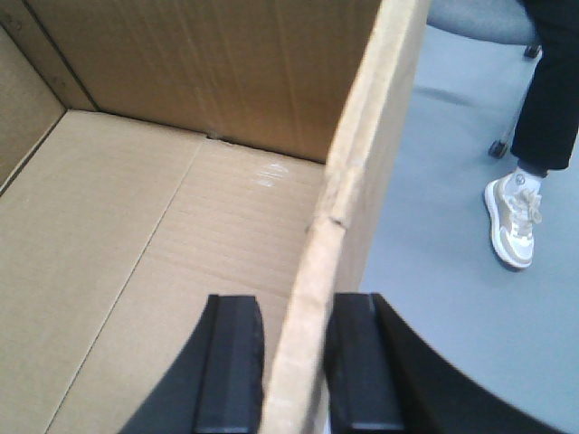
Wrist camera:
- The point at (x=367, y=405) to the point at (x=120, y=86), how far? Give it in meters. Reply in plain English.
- The distance of the point at (x=367, y=405) from the point at (x=120, y=86) is about 0.342 m.
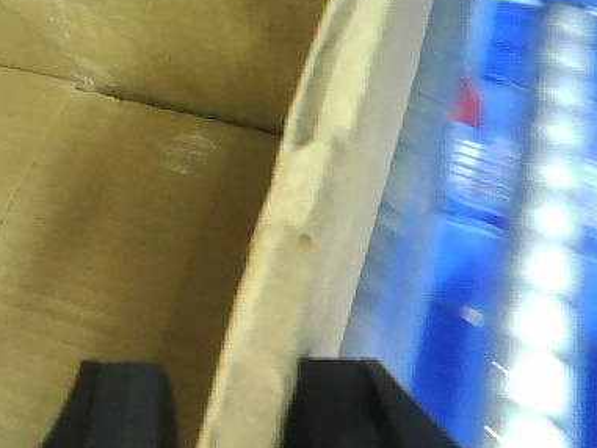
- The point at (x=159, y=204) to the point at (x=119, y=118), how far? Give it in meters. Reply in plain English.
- The distance of the point at (x=159, y=204) from the point at (x=119, y=118) is about 0.054 m.
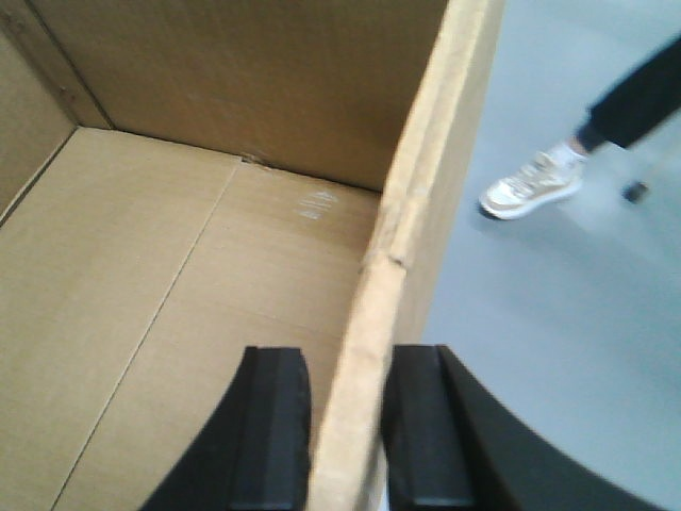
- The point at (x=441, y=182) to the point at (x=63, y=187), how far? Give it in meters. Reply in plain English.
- The distance of the point at (x=441, y=182) from the point at (x=63, y=187) is about 0.320 m.
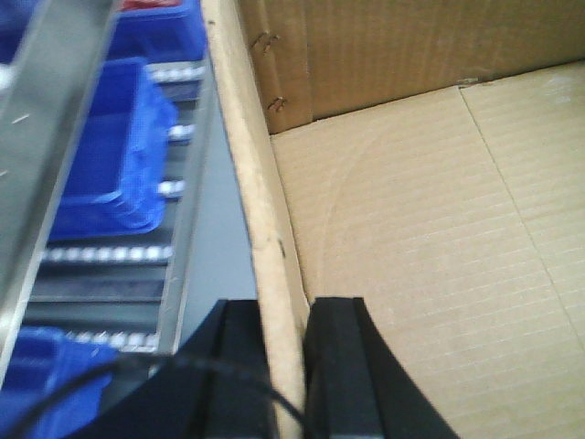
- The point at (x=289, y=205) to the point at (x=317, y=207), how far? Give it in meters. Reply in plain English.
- The distance of the point at (x=289, y=205) from the point at (x=317, y=207) is about 0.021 m.
